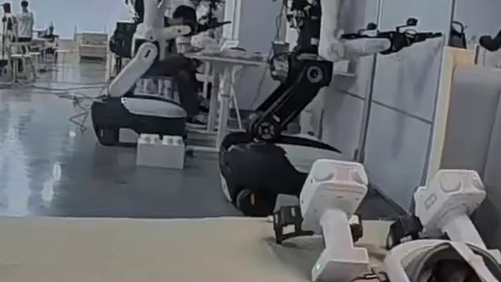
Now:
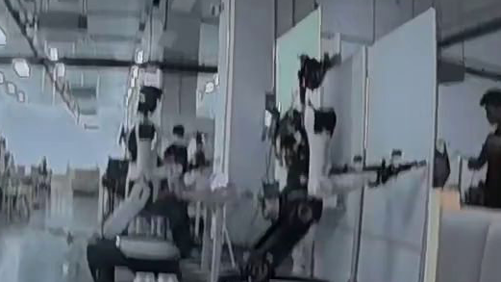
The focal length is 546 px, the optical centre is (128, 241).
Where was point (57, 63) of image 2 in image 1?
out of view
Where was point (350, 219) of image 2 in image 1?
[361, 87]
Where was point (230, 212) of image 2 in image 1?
[238, 75]
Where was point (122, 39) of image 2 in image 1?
out of view
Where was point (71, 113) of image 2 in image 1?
out of view
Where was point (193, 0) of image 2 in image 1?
out of view
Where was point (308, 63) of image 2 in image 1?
out of view
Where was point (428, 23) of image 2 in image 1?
out of view
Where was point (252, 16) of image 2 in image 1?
out of view
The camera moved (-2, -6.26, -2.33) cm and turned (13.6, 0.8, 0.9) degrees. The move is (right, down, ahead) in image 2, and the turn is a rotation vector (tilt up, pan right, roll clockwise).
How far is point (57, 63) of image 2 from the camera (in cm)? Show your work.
Match in image 1: out of view, so can't triangulate
Estimated depth ~ 710.3 cm
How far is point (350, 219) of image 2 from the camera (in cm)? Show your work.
Match in image 1: (361, 87)
Lens distortion: too large to triangulate
Estimated depth ~ 356.5 cm
